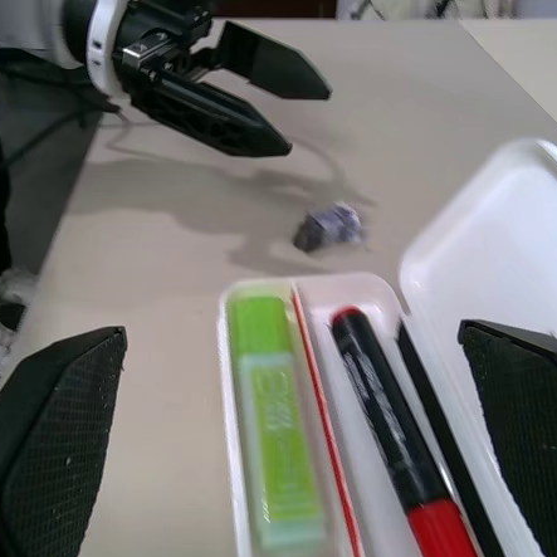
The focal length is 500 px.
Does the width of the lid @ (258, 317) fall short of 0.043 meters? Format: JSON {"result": true}
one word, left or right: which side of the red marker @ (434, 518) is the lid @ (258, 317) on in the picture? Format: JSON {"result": "left"}
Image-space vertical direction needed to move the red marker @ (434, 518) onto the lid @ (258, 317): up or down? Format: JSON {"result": "up"}
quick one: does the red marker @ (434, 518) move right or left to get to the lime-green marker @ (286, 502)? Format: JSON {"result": "left"}
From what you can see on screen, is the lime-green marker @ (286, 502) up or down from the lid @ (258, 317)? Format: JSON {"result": "down"}
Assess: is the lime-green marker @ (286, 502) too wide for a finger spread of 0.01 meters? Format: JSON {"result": true}
